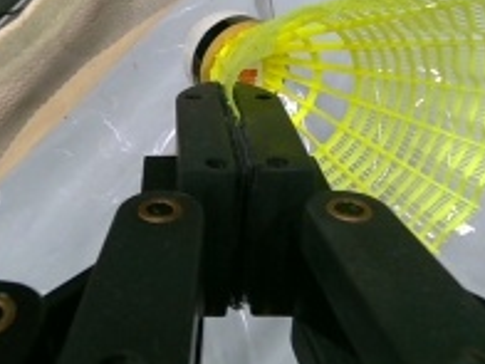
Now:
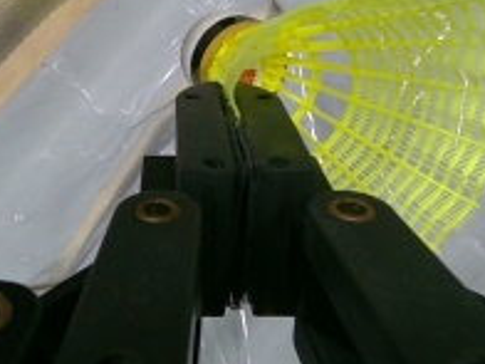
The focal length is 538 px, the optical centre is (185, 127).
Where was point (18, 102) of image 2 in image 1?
[41, 152]
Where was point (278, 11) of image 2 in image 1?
hidden
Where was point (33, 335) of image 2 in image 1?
on the gripper
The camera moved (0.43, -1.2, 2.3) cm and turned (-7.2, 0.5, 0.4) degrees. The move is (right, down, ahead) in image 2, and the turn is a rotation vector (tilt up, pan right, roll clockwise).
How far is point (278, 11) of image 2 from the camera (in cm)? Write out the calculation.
Match in image 1: hidden, so can't triangulate
Depth ≈ 30.3 cm
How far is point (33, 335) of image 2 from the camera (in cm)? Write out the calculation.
Match in image 1: it moves with the camera, so can't triangulate
Depth ≈ 5.9 cm
